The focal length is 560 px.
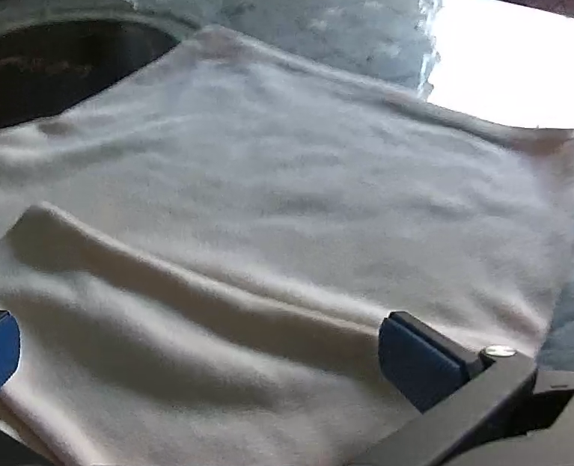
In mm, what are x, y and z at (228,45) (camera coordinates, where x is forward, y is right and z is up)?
(407, -43, 143)

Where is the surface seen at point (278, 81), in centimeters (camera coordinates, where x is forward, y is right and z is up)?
(36.7, -0.4, 10.2)

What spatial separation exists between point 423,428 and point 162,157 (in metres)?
0.242

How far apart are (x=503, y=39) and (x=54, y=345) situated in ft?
1.478

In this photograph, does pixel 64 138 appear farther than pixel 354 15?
No

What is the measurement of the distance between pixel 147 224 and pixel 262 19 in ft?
0.967

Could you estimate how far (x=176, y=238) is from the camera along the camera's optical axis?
0.238m

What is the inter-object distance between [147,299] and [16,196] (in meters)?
0.106

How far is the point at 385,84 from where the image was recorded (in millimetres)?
365

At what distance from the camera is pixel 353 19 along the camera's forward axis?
0.475 metres

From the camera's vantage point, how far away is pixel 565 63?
0.429 metres

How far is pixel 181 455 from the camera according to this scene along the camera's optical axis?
0.155 meters

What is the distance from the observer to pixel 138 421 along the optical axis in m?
0.163

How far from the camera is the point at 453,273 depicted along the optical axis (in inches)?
8.98

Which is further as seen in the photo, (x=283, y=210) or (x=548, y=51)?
(x=548, y=51)

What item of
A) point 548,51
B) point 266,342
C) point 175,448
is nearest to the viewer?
point 175,448

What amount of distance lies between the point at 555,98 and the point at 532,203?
15.0 cm

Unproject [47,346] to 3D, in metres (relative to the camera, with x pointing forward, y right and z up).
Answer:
(0.178, -0.081, -0.041)

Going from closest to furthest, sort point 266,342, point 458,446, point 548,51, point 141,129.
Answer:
point 458,446 < point 266,342 < point 141,129 < point 548,51

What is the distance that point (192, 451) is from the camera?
15.6 centimetres

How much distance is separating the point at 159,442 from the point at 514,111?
12.11 inches

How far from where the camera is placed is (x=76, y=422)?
6.22 inches

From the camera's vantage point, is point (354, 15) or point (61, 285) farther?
point (354, 15)
